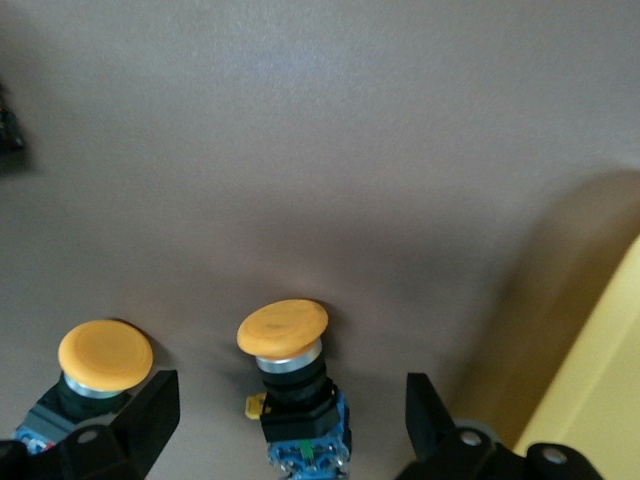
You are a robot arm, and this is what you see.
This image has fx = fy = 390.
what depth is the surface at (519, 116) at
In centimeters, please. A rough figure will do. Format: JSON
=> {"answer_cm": 15}
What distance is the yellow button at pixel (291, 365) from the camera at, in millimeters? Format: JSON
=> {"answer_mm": 155}
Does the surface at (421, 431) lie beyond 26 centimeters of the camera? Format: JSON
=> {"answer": false}
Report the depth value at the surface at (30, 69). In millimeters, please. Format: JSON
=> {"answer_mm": 164}
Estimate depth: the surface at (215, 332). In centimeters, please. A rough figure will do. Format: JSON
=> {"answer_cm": 19}
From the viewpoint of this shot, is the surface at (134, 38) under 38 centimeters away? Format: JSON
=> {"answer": true}
